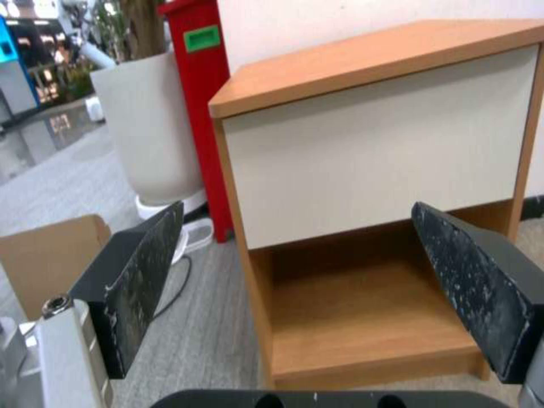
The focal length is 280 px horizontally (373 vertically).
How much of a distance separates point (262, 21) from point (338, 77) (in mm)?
378

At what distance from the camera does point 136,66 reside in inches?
33.69

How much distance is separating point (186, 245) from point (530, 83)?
918 millimetres

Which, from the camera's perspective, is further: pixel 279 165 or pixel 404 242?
pixel 404 242

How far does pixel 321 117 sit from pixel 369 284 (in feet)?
1.266

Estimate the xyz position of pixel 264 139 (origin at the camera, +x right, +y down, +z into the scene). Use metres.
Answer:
(-0.009, -0.059, 0.339)

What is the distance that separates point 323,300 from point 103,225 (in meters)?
0.643

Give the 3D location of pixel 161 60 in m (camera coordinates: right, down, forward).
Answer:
(-0.351, -0.341, 0.874)

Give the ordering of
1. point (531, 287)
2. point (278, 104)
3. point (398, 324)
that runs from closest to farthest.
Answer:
point (531, 287) → point (278, 104) → point (398, 324)

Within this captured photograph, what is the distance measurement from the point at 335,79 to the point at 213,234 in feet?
2.602

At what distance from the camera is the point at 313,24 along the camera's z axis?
2.008 ft

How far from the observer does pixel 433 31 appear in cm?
40.5

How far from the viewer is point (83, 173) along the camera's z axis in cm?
198.1

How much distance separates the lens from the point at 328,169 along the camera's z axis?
354 mm

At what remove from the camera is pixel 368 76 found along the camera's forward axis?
303 millimetres

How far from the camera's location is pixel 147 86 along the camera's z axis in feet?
2.879

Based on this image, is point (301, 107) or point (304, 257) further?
point (304, 257)

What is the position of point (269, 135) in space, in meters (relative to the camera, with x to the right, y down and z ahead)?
(-0.003, -0.063, 0.337)

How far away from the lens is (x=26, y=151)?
9.872 ft

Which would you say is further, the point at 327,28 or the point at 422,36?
the point at 327,28

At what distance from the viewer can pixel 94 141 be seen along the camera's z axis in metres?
2.718

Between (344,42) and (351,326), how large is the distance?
0.426 metres

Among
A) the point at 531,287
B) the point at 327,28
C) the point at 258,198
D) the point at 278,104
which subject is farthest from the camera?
the point at 327,28
